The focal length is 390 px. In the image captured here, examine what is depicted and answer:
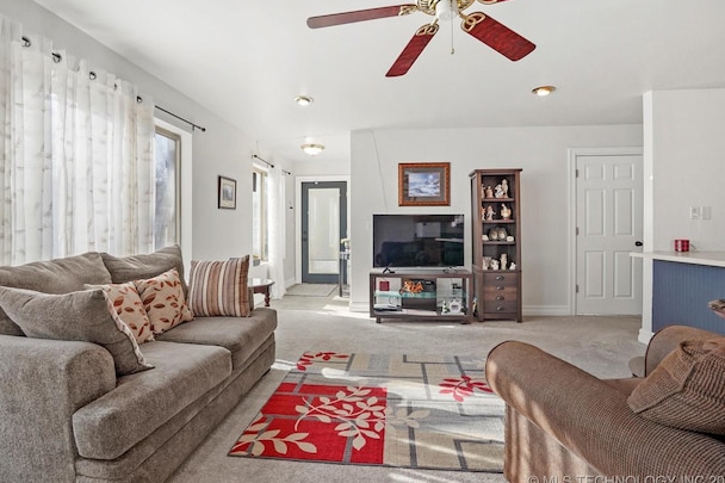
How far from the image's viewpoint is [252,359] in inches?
102

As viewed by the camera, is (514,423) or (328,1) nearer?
(514,423)

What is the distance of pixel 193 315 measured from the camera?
274 cm

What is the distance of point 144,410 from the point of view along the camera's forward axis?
4.80 feet

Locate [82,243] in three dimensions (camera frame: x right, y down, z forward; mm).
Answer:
(-1820, 15, 2508)

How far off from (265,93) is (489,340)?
10.8 feet

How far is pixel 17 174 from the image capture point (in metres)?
2.07

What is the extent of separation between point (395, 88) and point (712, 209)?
328 cm

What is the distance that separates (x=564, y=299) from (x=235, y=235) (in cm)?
432

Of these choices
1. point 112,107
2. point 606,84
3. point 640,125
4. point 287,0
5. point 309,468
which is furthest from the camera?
point 640,125

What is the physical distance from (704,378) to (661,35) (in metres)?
2.83

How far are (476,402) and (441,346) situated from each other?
1241 millimetres

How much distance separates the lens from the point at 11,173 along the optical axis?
80.1 inches

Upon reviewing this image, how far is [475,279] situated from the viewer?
4805 mm

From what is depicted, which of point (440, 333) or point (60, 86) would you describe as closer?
point (60, 86)

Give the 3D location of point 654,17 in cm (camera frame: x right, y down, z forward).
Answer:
(182, -140, 241)

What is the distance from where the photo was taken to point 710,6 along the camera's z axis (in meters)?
2.31

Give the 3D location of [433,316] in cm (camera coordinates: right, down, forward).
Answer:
(84, 89, 455)

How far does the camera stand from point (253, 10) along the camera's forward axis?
2.29 m

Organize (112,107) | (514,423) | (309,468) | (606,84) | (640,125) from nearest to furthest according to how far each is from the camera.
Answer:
(514,423) → (309,468) → (112,107) → (606,84) → (640,125)

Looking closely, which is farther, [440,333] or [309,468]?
[440,333]

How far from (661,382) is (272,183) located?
6012 mm

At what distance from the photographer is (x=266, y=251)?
21.4 feet
